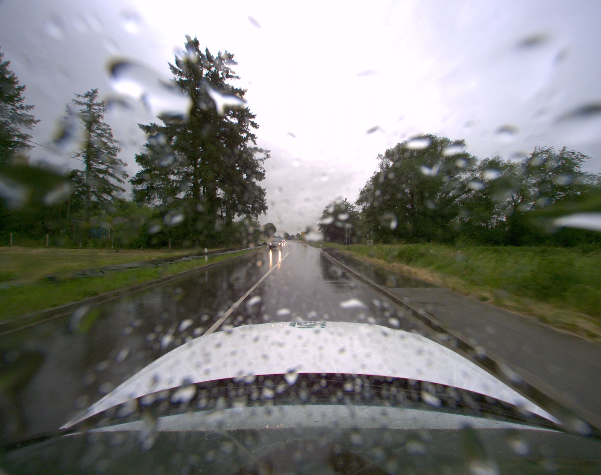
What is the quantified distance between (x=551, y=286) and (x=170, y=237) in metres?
29.7

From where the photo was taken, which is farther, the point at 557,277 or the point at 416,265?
the point at 416,265

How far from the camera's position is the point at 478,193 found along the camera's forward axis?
32878 mm

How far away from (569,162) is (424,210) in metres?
18.2

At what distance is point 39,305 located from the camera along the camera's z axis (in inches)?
188

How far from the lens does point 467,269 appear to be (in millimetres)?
7196

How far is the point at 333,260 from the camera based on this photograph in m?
16.3

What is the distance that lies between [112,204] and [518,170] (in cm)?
6155

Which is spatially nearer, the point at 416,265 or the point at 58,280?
the point at 58,280

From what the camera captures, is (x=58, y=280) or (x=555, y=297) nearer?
(x=555, y=297)

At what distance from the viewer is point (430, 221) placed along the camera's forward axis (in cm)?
3525

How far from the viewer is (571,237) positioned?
101 feet

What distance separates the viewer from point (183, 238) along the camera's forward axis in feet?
84.5

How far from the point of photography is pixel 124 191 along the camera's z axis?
3478cm

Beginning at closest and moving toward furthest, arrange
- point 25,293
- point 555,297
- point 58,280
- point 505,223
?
1. point 555,297
2. point 25,293
3. point 58,280
4. point 505,223

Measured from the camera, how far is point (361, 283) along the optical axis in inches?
298

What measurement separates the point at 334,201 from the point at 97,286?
6697 cm

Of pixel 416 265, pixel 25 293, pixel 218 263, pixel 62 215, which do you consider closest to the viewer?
pixel 25 293

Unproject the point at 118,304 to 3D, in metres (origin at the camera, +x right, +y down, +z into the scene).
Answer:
(-5.59, 2.02, 6.76)

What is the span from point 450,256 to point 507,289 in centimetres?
315

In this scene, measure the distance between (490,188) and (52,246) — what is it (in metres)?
56.2

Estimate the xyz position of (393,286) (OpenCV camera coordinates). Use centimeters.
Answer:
(260, 145, 659)

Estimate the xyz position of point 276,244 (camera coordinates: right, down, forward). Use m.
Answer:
(-4.31, 1.23, 34.42)
